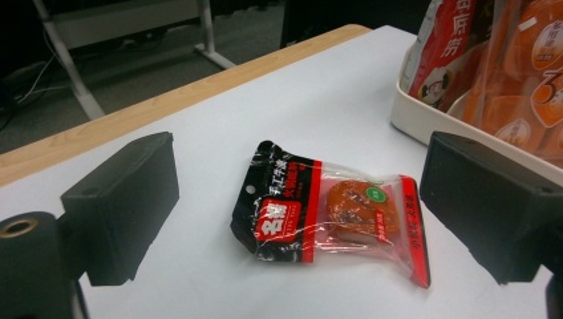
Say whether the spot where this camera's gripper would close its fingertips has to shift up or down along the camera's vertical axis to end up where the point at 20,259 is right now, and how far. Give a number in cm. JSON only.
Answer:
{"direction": "down", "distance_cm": 2.2}

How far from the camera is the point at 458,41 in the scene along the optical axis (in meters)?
0.268

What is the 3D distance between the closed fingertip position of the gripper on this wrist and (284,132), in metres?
0.222

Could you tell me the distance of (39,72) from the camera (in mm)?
1530

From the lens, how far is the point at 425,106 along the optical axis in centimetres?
29.0

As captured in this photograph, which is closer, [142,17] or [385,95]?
[385,95]

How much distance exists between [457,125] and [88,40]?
1.639m

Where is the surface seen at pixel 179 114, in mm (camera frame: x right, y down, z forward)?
(-120, -53, 340)

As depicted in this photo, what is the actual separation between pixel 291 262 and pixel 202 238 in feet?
0.238

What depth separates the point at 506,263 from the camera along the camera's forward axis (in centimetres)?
6.4

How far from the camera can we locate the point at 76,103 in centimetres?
143.9

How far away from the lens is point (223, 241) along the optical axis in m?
0.228

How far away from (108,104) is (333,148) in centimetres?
148.4

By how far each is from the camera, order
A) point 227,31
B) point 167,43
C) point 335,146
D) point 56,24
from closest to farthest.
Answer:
1. point 335,146
2. point 56,24
3. point 167,43
4. point 227,31

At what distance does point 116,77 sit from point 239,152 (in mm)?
1651

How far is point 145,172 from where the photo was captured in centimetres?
7.5

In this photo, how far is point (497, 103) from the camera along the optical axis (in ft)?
0.851

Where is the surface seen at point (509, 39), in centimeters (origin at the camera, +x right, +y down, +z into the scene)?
(18.5, -9.8, 23.2)

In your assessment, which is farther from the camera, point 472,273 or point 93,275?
point 472,273

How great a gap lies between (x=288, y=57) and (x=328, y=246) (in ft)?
1.189

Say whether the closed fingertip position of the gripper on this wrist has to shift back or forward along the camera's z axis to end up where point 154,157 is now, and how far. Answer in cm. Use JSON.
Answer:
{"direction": "back", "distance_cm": 2.8}

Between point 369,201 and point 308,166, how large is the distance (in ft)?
0.222

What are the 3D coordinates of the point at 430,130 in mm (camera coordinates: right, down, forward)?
(157, -30, 301)

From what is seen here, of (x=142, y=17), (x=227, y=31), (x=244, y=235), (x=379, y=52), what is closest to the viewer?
(x=244, y=235)

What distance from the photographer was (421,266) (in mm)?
207

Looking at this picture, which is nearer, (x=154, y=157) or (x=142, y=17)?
(x=154, y=157)

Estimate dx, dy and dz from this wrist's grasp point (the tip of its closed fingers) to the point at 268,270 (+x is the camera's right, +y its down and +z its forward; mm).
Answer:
(-14, 87, 106)
